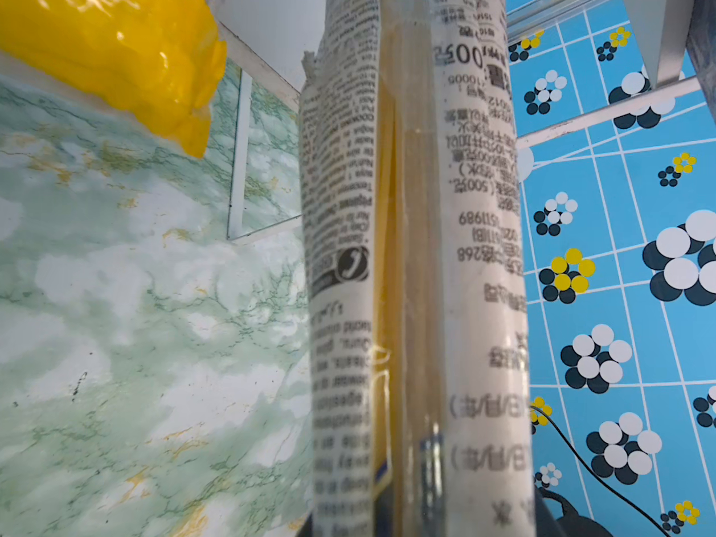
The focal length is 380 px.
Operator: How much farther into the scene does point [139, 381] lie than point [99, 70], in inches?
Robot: Approx. 7 inches.
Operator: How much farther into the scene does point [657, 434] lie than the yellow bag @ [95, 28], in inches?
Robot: Approx. 18 inches.
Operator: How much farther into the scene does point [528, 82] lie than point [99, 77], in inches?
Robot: Approx. 23 inches.
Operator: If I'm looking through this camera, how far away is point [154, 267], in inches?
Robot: Approx. 12 inches.
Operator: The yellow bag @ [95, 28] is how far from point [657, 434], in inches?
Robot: Approx. 30 inches.
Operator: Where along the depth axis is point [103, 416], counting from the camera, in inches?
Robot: Approx. 10 inches.
